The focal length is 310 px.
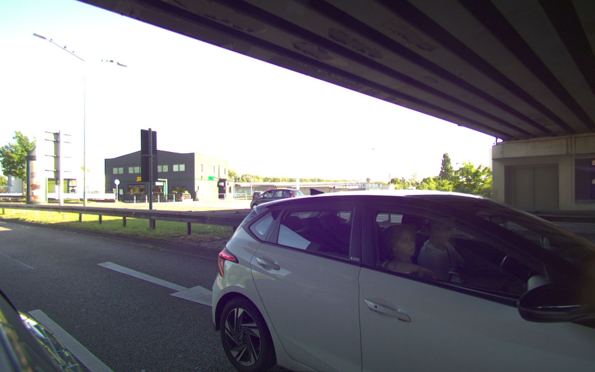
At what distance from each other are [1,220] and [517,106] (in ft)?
88.2

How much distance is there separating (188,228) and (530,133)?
22.5m

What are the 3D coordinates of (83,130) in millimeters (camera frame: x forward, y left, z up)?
(19161, 12963, 3280)

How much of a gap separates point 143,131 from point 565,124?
24.4 m

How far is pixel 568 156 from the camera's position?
62.1ft

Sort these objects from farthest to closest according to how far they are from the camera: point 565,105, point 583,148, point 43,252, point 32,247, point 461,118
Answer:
point 583,148, point 461,118, point 565,105, point 32,247, point 43,252

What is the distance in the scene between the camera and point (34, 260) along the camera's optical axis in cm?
696

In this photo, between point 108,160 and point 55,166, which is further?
point 108,160

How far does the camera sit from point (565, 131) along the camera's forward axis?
765 inches

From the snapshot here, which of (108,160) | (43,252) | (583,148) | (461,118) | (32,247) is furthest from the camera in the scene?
(108,160)

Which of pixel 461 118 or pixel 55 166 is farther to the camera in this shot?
pixel 55 166

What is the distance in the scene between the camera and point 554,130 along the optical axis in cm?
1908

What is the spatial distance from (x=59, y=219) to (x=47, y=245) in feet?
28.8

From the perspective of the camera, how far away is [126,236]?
9550 millimetres

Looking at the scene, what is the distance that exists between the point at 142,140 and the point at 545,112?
64.9ft

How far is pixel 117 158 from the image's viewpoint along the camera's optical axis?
171ft

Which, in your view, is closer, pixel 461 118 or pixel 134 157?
pixel 461 118

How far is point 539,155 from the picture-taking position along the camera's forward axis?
1989cm

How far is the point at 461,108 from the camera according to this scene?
1401 cm

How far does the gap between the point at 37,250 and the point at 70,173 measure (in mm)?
16269

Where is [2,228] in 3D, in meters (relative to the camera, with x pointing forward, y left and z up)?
(13.95, 13.12, -1.92)

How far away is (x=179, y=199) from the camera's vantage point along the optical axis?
48.5 meters

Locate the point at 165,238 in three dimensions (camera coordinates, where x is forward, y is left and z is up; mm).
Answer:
(8606, 3536, -1453)
